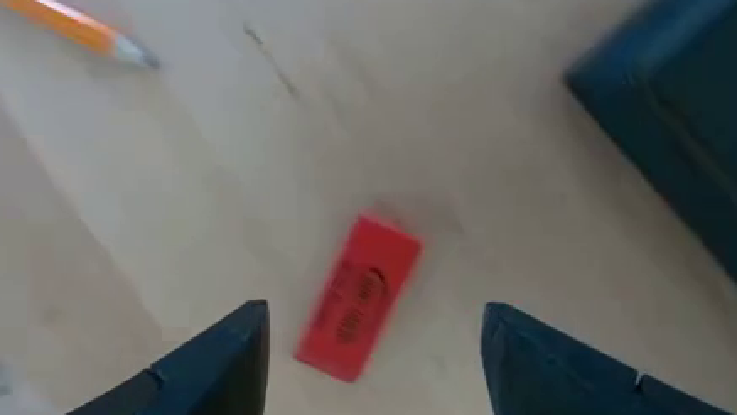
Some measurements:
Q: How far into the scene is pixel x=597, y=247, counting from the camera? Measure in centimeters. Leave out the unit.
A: 15.6
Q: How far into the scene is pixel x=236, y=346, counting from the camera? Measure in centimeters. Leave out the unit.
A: 7.9
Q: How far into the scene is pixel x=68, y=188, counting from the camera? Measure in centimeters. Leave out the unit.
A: 15.9
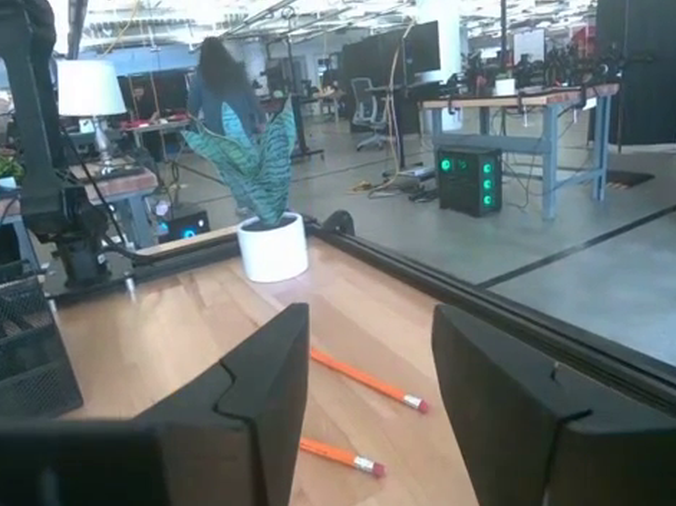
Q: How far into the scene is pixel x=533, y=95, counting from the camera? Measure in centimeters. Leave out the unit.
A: 314.2
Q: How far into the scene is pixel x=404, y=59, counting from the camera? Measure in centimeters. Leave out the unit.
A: 434.9
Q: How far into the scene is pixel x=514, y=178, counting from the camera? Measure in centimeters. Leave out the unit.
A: 414.1
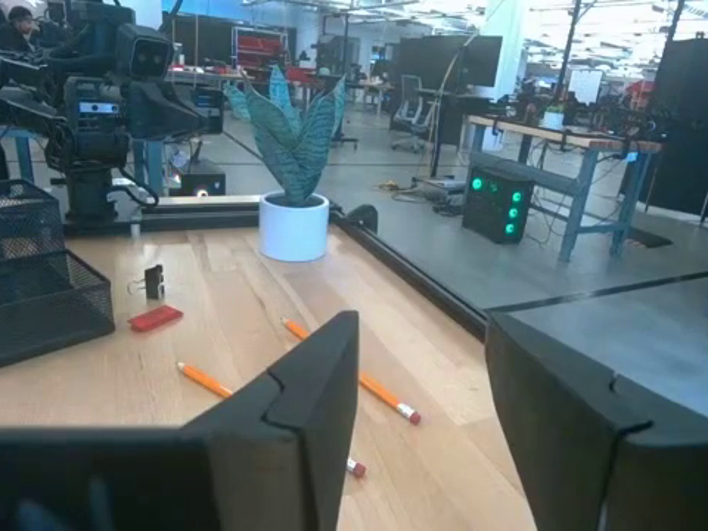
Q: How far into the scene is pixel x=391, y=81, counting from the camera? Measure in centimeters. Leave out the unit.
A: 475.8
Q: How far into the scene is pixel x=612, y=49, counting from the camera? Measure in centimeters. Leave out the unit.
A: 421.7
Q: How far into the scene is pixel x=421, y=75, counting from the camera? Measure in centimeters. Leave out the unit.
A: 456.4
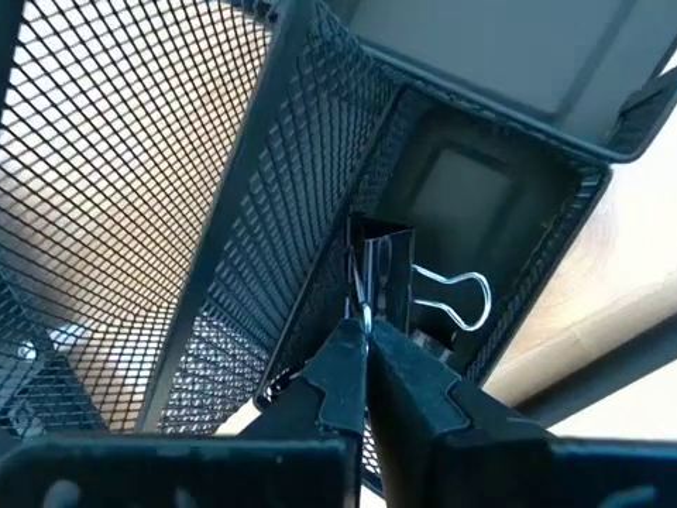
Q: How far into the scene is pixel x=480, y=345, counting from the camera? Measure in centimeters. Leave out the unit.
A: 15.0
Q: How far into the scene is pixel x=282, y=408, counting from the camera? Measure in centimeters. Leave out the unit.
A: 6.3
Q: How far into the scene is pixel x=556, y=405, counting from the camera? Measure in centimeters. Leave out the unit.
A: 14.5
